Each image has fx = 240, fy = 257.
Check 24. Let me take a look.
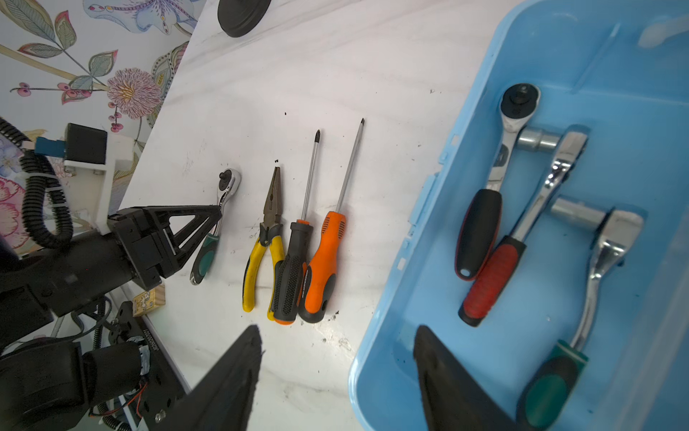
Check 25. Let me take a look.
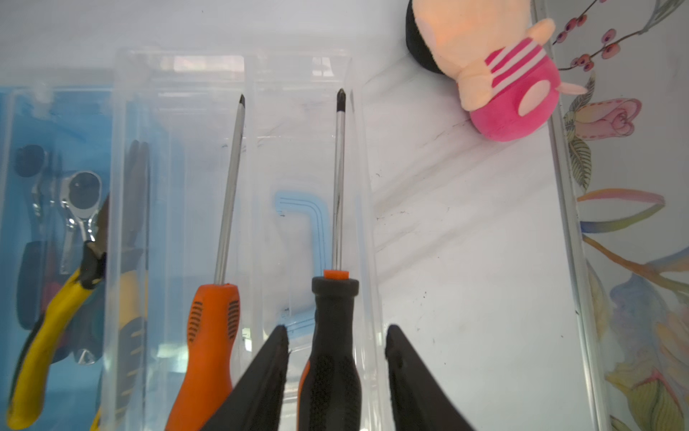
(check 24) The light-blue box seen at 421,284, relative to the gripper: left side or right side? right
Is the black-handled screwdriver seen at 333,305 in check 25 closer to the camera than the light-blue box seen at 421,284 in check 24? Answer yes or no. Yes.
